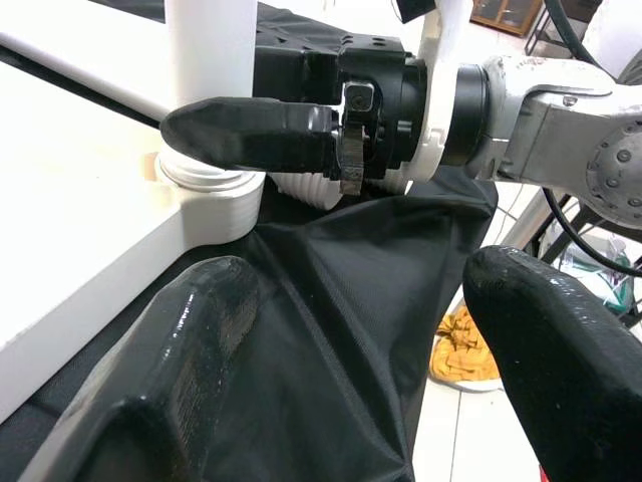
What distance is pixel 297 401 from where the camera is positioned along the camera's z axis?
0.147 meters

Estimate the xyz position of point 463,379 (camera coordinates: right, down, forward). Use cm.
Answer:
(30.7, 31.5, 88.8)

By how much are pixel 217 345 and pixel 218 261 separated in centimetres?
2.5

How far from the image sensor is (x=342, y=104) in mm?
151

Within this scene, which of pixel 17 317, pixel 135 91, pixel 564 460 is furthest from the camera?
pixel 135 91

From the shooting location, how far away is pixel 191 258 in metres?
0.189

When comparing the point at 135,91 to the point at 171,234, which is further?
the point at 135,91

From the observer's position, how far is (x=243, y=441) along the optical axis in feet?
0.431

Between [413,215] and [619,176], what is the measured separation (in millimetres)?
105

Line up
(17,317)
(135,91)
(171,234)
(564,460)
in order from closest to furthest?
(564,460) < (17,317) < (171,234) < (135,91)

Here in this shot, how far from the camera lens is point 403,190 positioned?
258 millimetres

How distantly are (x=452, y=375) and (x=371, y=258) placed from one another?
0.783 m

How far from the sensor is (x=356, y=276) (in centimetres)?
19.9

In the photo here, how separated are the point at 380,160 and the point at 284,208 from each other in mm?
87

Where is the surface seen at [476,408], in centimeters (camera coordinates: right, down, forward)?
(33.0, 37.3, 87.0)

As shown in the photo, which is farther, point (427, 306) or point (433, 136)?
point (427, 306)

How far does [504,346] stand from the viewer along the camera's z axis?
0.080 m

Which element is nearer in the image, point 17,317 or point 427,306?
point 17,317

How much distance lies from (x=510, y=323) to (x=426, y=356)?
109 mm

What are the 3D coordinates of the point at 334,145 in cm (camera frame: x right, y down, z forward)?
(0.3, -3.3, 14.4)

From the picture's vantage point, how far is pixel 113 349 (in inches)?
2.52

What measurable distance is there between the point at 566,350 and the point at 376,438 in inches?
3.93

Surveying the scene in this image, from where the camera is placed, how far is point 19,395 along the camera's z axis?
127 mm
